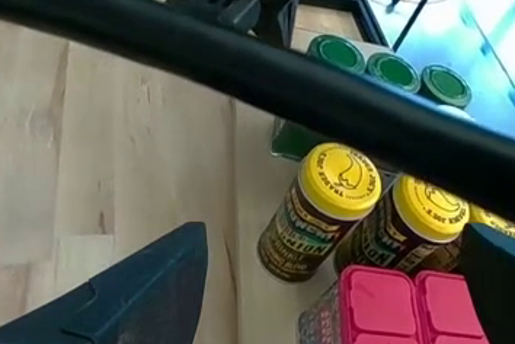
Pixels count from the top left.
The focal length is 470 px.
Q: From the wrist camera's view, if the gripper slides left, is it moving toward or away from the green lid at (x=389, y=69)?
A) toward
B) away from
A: B
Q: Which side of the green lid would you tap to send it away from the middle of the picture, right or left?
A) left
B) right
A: A
